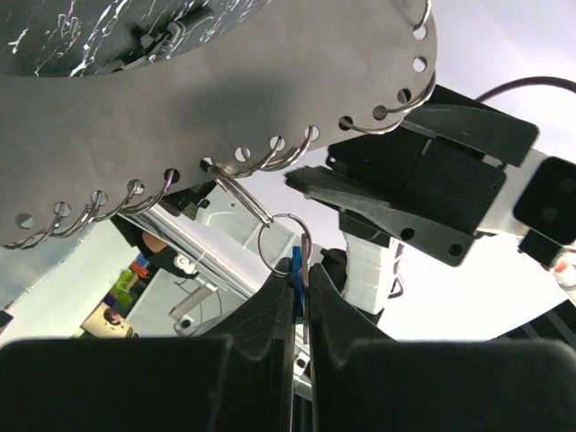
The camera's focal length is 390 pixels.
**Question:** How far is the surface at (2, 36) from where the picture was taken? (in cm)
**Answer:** ~19.1cm.

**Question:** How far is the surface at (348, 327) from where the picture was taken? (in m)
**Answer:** ~0.081m.

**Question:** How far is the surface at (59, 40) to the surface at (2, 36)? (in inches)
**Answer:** ~1.9in.

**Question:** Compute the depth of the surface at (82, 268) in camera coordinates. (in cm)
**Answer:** ~296.2cm.

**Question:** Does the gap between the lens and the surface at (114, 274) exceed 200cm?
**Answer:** Yes.

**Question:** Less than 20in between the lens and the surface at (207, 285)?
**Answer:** No.

